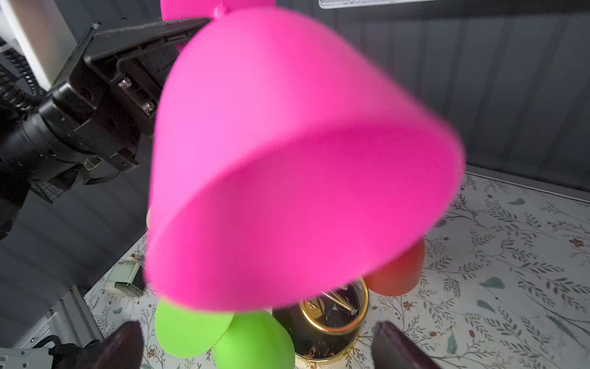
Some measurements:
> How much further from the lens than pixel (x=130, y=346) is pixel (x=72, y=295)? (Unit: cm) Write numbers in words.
fifty-three centimetres
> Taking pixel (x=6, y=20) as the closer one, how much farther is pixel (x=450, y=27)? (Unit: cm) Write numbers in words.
thirty-six centimetres
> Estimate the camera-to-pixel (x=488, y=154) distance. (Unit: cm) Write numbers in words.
sixty centimetres
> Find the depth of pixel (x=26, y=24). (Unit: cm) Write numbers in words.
thirteen centimetres
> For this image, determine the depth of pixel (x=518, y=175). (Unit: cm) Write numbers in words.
sixty centimetres
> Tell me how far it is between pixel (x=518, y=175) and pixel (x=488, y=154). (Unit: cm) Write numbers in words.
seven centimetres
